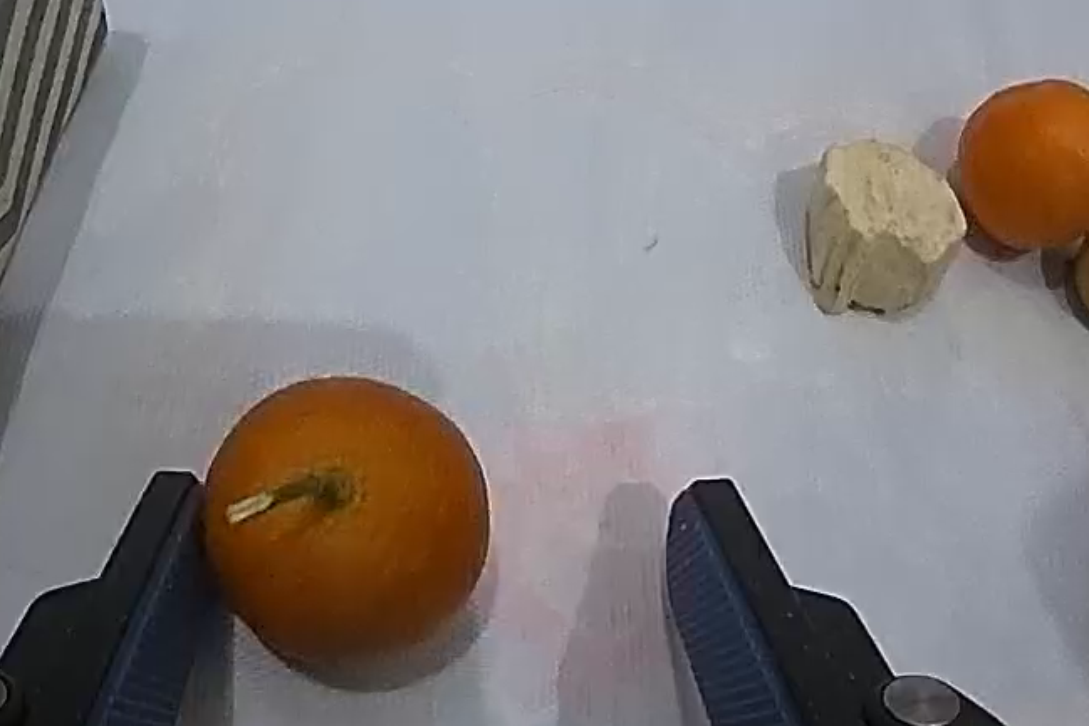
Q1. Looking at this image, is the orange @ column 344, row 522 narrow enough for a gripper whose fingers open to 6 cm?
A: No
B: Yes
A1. B

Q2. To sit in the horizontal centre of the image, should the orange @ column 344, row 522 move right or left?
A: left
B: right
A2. B

